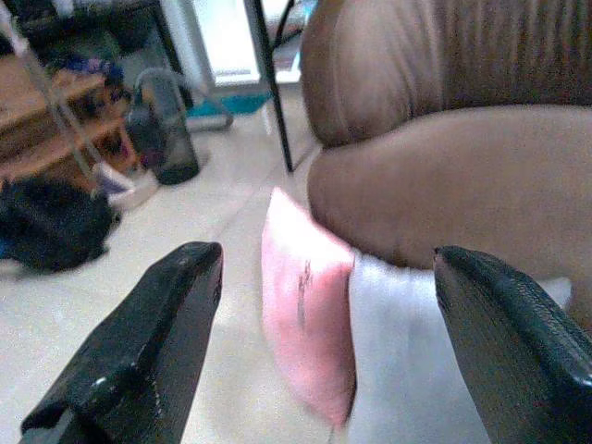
Operator: How far off is pixel (325, 313) from whoever took this picture in inches? Answer in JSON.
Robot: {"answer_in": 22.4}
Operator: In terms of distance from the camera, does pixel (325, 274) exceed pixel (346, 96)? Answer in JSON.
Robot: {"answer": false}
Operator: Is the camera more than 6 inches away from pixel (192, 343)? Answer in JSON.
Robot: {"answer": false}
